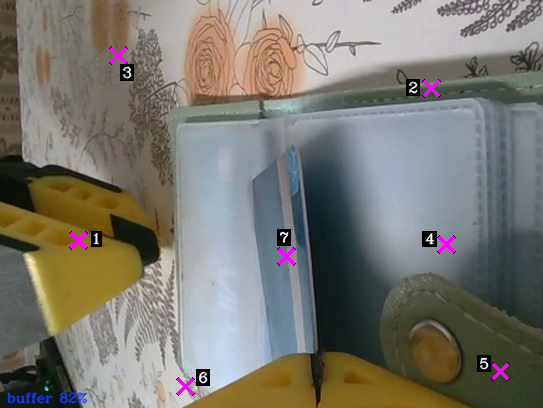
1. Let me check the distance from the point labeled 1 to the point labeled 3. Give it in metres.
0.118 m
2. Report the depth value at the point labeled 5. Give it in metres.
0.067 m
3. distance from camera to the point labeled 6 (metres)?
0.223 m
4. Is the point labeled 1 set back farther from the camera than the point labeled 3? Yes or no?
no
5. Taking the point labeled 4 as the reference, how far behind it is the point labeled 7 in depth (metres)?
0.032 m
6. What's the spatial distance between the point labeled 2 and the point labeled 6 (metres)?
0.181 m
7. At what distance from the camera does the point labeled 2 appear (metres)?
0.093 m
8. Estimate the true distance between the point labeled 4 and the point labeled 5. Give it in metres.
0.023 m
